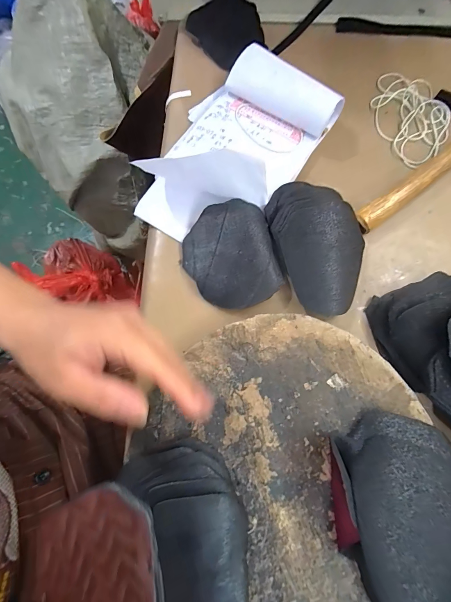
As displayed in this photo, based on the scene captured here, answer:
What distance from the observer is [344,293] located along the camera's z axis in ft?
0.95

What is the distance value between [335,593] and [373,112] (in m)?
0.49

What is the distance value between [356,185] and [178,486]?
0.36 meters

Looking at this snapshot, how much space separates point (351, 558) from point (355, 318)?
0.20 meters

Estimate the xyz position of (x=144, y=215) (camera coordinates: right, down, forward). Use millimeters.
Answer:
(-93, -98, 336)

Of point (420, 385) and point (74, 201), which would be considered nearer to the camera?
point (420, 385)

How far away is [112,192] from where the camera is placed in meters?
0.75

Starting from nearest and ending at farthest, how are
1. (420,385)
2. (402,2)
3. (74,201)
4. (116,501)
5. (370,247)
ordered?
(116,501), (420,385), (370,247), (402,2), (74,201)

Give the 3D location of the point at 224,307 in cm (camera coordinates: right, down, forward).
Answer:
(-0.1, 0.7, 29.5)

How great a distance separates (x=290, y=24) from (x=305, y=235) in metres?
0.33

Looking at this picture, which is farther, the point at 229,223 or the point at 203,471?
the point at 229,223

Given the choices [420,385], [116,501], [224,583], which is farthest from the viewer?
[420,385]

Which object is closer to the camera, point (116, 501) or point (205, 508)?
point (116, 501)

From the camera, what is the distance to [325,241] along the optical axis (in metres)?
0.29

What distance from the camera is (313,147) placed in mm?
344

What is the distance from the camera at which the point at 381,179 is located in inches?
13.47

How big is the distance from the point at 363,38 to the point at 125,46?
1.932 feet

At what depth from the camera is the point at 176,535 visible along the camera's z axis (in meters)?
0.22

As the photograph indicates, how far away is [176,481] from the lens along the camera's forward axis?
23.6 cm

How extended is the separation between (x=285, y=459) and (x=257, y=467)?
0.03 metres

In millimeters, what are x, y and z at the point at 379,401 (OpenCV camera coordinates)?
(141, 91, 267)

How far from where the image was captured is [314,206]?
296 mm

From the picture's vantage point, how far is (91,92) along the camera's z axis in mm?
685
